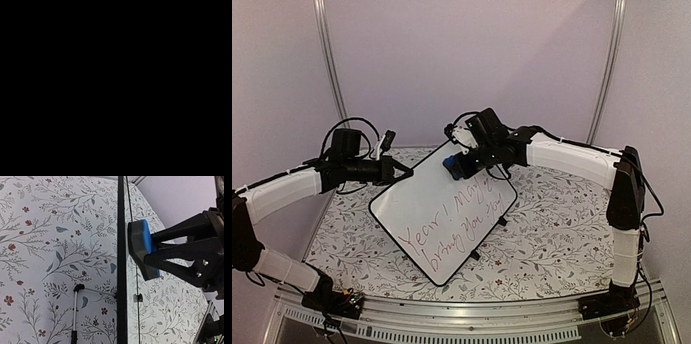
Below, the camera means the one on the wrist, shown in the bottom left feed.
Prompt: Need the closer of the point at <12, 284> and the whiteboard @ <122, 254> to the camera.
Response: The whiteboard @ <122, 254>

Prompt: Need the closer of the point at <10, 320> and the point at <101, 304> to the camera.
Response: The point at <10, 320>

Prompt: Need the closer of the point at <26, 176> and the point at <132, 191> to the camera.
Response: The point at <26, 176>

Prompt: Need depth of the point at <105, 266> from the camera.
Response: 0.424 metres

